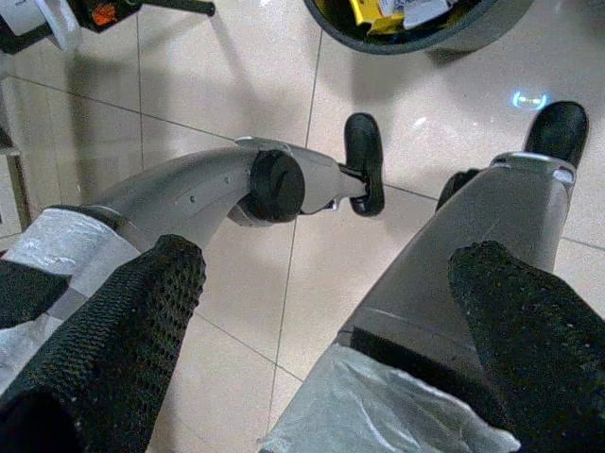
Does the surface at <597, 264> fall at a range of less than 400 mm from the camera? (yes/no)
no

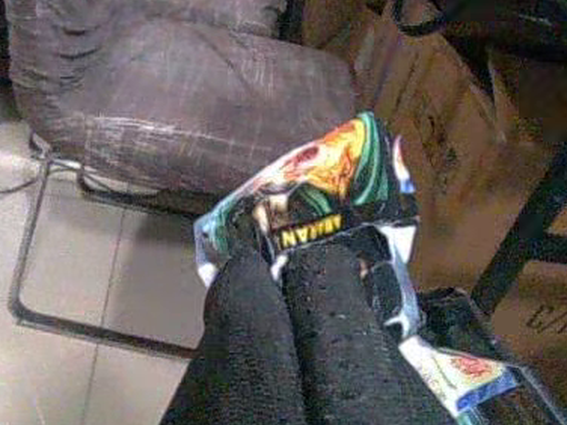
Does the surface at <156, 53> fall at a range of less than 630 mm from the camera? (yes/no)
no

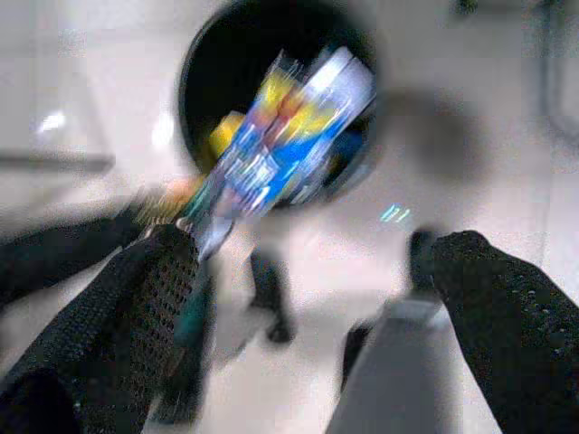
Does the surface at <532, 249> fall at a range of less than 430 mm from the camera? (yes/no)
no

